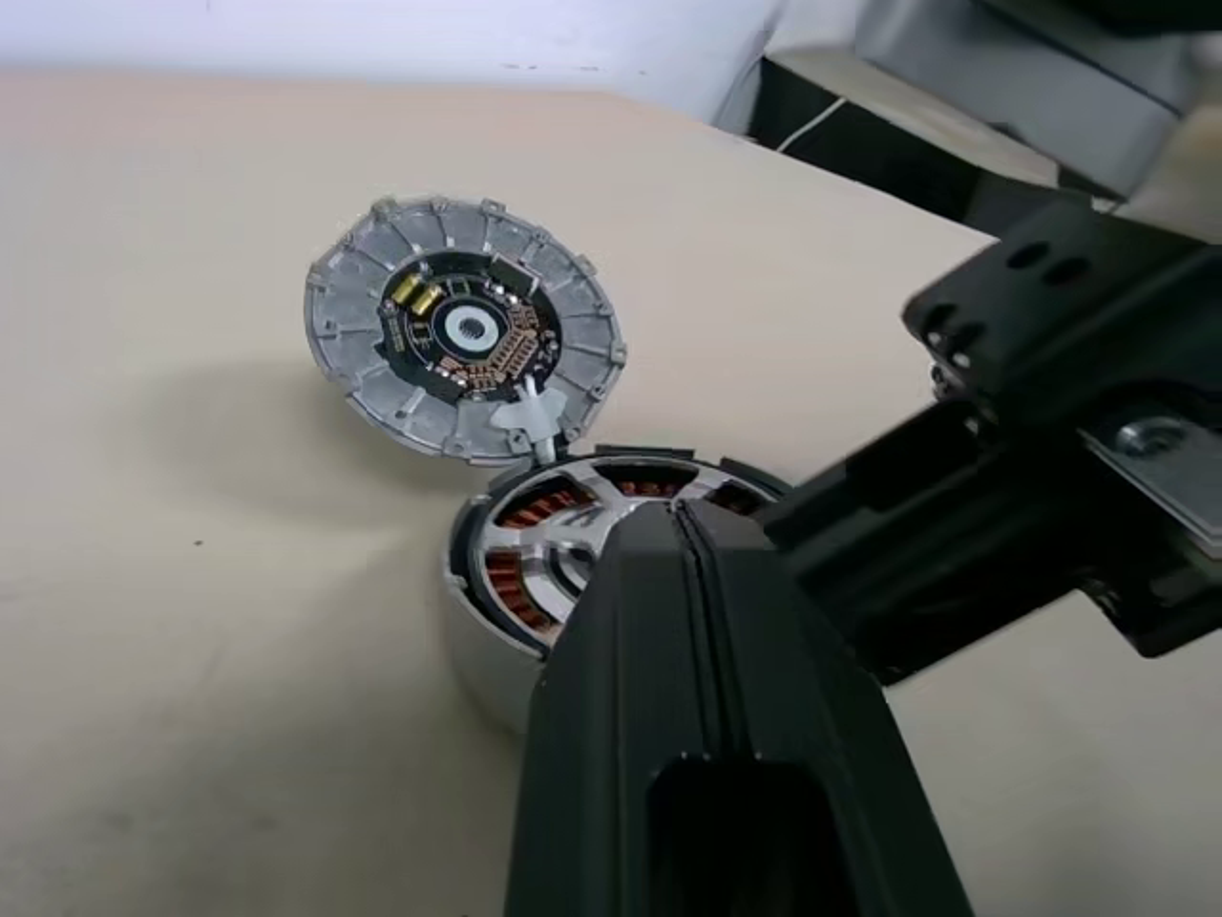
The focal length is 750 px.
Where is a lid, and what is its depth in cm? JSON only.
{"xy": [461, 325], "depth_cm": 20.0}
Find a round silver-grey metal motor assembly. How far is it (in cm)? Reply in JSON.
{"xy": [524, 549], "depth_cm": 16.7}
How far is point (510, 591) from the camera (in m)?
0.157
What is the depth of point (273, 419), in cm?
22.1
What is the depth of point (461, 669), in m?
0.165
